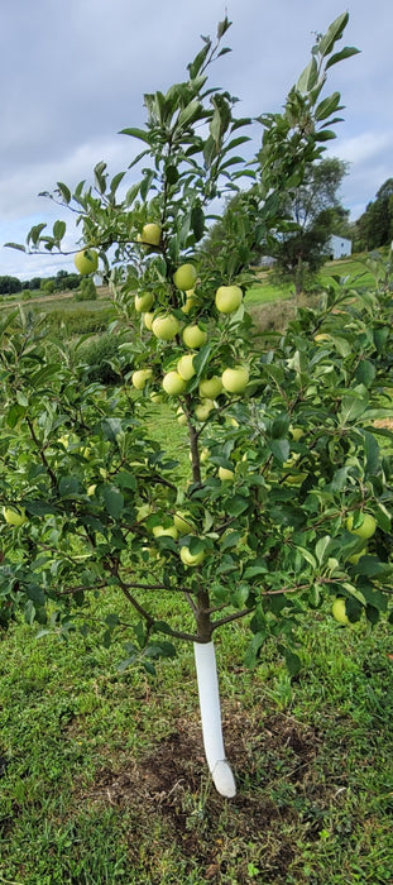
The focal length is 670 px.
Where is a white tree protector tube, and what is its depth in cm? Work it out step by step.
Pixel: (212, 718)
Edge pixels: (201, 642), (224, 795)
Size in the image = √((224 − 201)² + (795 − 642)²) = 155 px
Physical size ≈ 55.0 cm
Depth = focal length × physical size / size in the image = 670 × 55.0 / 155 = 237.7 cm
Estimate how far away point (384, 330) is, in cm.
179.4
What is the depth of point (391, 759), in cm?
253.2
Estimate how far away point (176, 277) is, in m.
1.689
